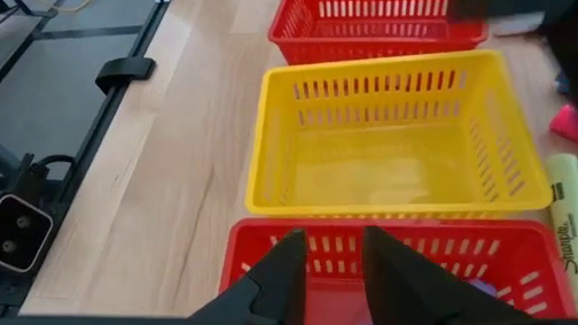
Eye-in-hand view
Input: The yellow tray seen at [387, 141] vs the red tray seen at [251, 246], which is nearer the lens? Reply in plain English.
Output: In the depth comparison of the yellow tray seen at [387, 141] and the red tray seen at [251, 246], the closer one is the red tray.
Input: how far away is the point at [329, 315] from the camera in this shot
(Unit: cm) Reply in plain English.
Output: In this image, the depth of the point at [329, 315] is roughly 20.9 centimetres.
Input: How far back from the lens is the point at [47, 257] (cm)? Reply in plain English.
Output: The point at [47, 257] is at a depth of 26.9 centimetres.
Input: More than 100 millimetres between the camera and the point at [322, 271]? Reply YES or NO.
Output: YES
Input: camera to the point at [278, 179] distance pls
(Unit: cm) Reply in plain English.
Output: Along the camera's viewing axis, the point at [278, 179] is 23.9 centimetres out.
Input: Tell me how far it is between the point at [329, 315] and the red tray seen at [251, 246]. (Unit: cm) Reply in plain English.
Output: Measured point to point, the point at [329, 315] and the red tray seen at [251, 246] are 6.2 centimetres apart.
